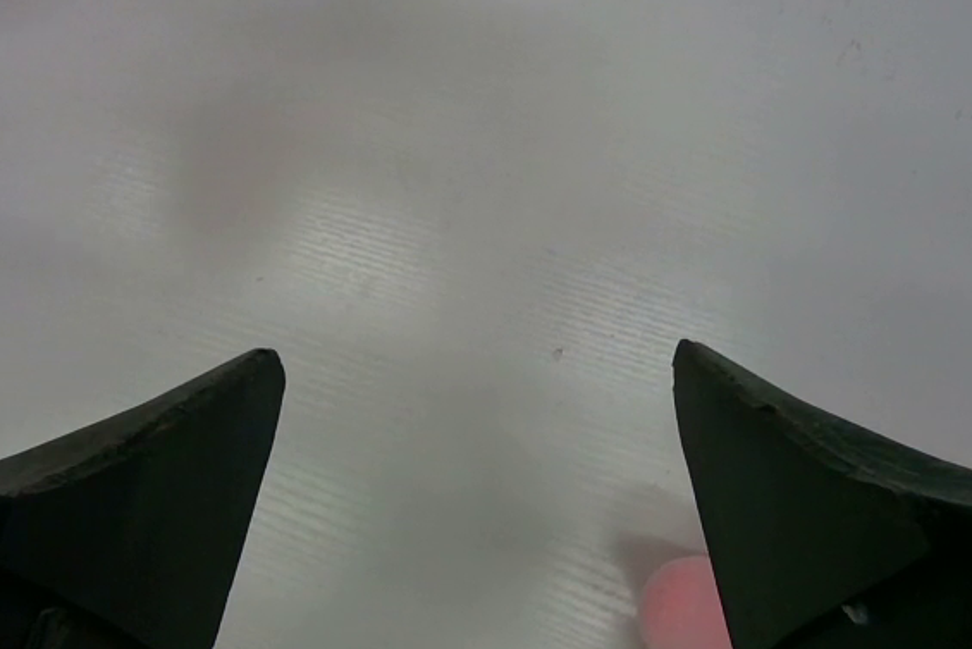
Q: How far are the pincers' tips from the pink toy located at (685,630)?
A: 5.9 in.
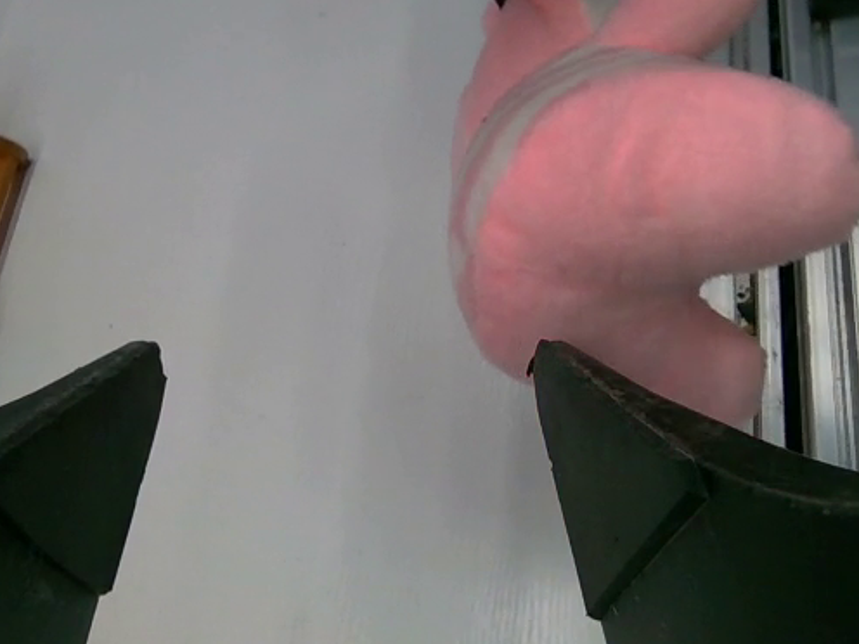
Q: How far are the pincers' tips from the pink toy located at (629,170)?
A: 2.7 in.
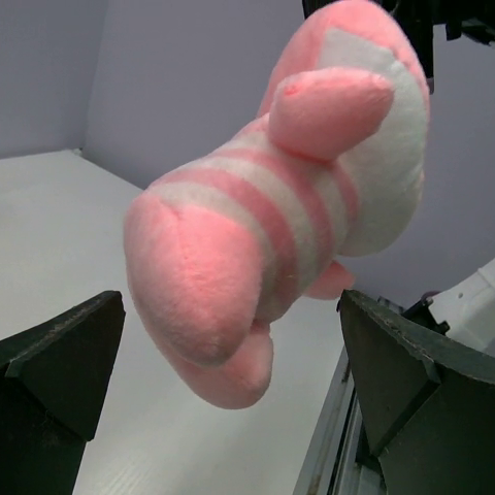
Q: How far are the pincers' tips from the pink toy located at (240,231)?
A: 1.5 in.
